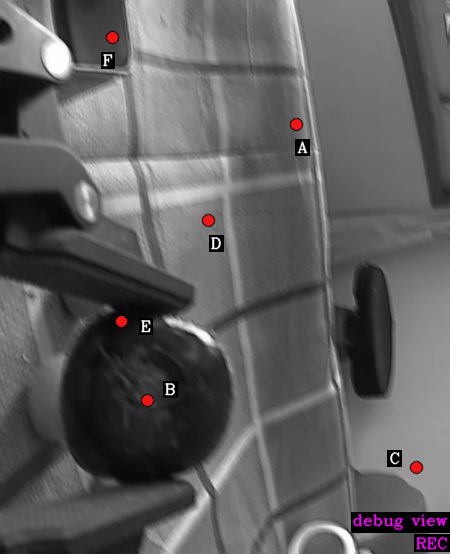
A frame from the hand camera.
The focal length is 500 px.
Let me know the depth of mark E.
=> Mark E sits 11.1 cm from the camera.
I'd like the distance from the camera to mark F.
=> The camera depth at mark F is 23.0 cm.
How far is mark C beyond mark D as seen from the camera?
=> The additional distance from the camera to mark C, beyond mark D, is 183.2 cm.
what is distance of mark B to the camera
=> Mark B is at a depth of 10.6 cm.
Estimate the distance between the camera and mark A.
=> Looking through the camera, mark A is about 43.8 cm away.
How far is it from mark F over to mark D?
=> Mark D lies at a distance from mark F of about 17.5 cm.
